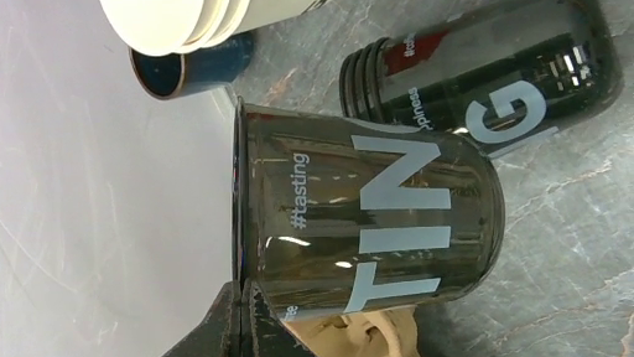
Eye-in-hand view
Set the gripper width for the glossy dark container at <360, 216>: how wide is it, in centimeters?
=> 6.3
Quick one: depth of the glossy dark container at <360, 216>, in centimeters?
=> 15.0
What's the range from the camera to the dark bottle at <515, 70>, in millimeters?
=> 210
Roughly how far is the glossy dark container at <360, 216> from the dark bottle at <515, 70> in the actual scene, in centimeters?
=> 12.0
